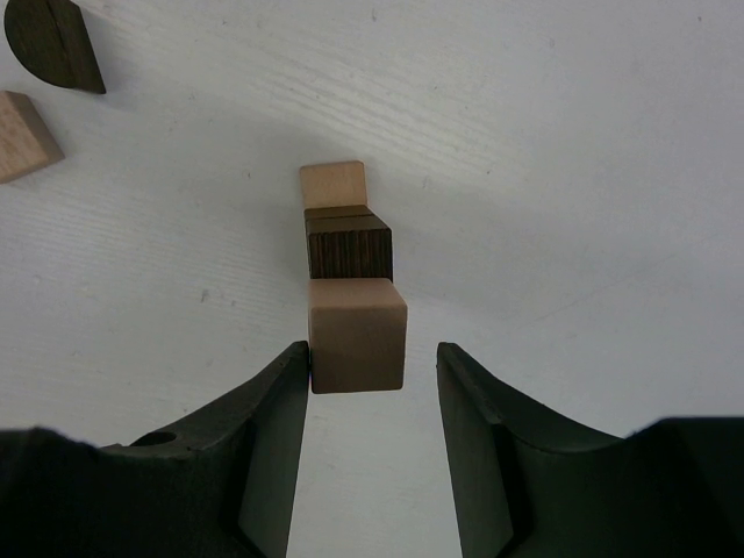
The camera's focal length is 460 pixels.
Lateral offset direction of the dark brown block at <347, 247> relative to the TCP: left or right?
Left, judging by the image.

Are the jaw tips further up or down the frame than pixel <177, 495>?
The jaw tips are further up in the frame.

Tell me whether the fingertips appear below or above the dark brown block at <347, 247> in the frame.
In the frame, the fingertips are below the dark brown block at <347, 247>.

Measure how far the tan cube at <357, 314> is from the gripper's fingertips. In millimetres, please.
approx 17 millimeters

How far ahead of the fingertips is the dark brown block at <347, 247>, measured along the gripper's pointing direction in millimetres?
About 32 millimeters along the axis.

